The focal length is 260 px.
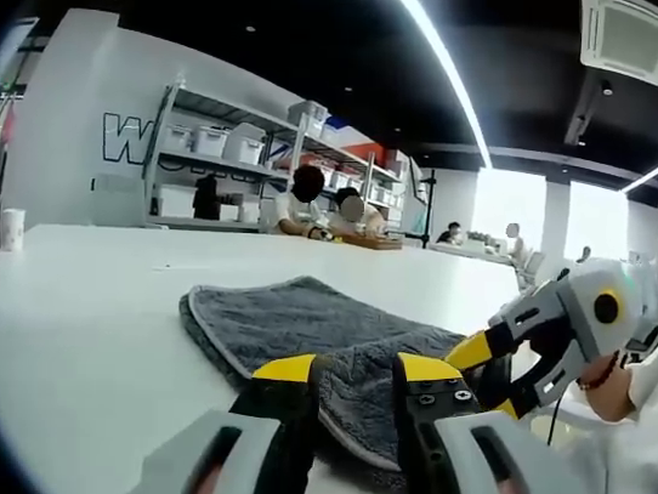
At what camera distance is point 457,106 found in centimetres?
311.7

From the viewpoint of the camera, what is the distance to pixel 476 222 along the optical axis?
5.16 meters

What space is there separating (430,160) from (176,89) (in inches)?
219.09

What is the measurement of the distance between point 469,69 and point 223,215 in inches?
132.06

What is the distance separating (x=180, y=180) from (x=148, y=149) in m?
0.51

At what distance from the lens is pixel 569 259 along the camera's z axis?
3672mm

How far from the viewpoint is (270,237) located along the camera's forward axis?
1246 millimetres

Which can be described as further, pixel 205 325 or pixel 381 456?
pixel 205 325

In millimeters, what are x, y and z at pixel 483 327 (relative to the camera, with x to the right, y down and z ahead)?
(259, 139, 363)

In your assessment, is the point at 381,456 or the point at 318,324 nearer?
the point at 381,456

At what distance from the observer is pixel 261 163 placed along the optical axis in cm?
306.3

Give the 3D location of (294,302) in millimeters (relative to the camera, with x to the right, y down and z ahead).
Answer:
(-47, 75, 339)

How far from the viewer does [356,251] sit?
118.7 centimetres

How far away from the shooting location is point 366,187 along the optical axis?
12.706ft

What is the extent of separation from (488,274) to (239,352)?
1.09 m

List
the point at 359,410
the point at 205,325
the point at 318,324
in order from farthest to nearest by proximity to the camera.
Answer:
1. the point at 318,324
2. the point at 205,325
3. the point at 359,410

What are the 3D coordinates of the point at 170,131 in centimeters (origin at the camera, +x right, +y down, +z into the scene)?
(-141.2, -98.4, 177.0)

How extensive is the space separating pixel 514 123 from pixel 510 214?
2316 mm

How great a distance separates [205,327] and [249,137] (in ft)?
7.79

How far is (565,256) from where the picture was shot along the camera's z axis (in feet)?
12.39

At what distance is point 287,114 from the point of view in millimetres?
3210

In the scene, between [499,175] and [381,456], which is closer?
[381,456]

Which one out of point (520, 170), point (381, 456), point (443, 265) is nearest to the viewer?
point (381, 456)
